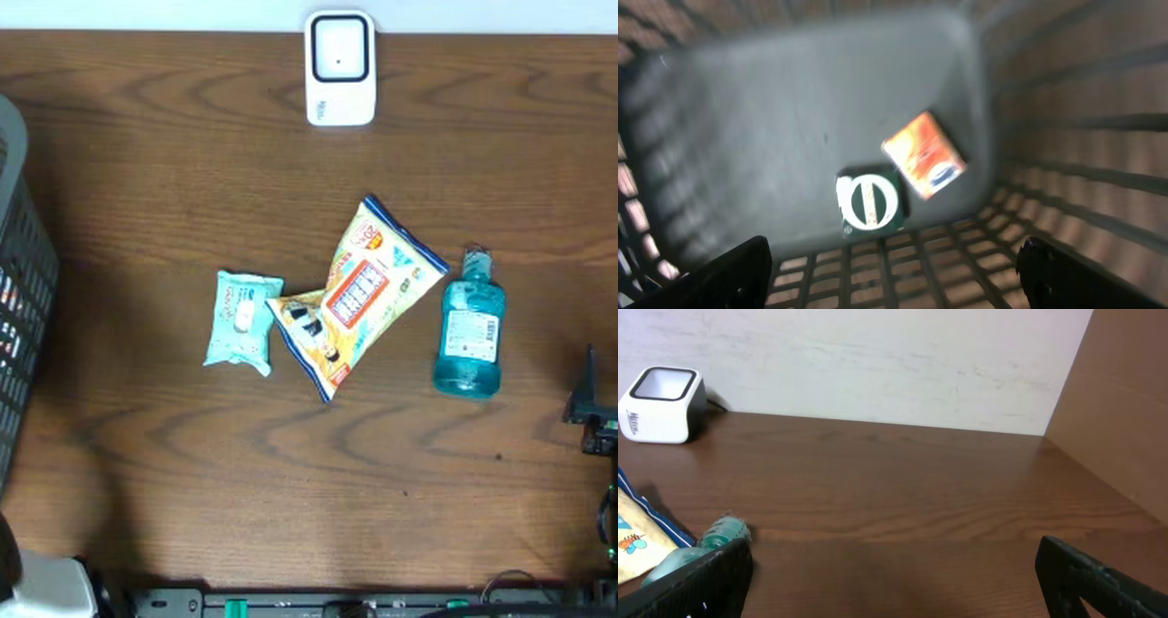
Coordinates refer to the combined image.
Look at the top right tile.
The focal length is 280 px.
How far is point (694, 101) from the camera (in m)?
0.274
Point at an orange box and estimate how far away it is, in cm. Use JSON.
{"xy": [925, 154], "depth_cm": 29.6}
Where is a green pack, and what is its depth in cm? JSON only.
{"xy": [870, 202], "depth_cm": 28.9}
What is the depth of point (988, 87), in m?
0.291
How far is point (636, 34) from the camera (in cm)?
21.8
